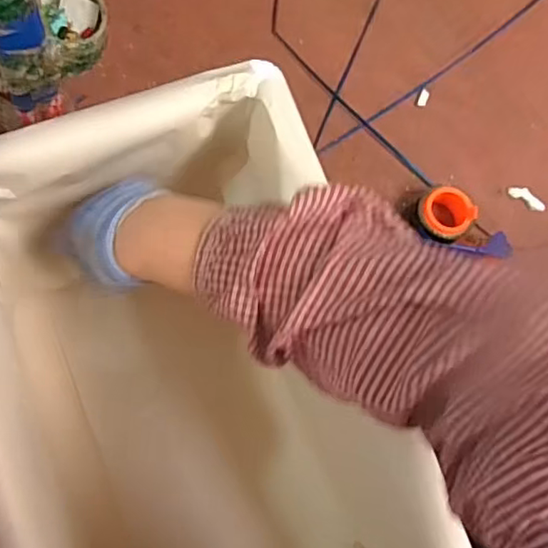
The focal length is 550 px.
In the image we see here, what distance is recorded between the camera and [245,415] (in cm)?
51.5

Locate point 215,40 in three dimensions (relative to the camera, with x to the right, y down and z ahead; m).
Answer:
(-0.114, -0.397, 1.040)

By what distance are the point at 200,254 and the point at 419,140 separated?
841 millimetres

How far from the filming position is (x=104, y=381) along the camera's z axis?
50.7 cm

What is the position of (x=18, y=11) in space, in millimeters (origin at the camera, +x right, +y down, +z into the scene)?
(-260, -259, 569)

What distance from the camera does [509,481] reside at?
9.09 inches

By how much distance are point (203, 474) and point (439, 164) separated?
78.4 centimetres

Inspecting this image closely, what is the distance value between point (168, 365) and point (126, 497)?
0.438 ft

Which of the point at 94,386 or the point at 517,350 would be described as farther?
the point at 94,386

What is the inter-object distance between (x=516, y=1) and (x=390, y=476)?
1.103m

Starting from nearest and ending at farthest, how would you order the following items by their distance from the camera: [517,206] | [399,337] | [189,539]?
[399,337] → [189,539] → [517,206]

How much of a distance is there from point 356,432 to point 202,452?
144mm

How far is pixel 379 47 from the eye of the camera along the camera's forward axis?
112.2cm

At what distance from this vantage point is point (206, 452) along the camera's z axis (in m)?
0.502

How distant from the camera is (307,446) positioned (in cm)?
49.7

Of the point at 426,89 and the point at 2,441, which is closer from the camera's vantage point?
the point at 2,441

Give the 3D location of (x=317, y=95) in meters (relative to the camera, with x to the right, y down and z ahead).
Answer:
(0.064, -0.299, 1.051)

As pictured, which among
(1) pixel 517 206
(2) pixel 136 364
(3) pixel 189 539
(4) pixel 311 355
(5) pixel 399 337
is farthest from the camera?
(1) pixel 517 206

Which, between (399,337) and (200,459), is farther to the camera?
(200,459)

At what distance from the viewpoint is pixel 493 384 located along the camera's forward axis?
249 mm

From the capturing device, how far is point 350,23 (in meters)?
1.105

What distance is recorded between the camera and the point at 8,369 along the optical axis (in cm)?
36.6

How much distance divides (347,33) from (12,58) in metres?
0.650
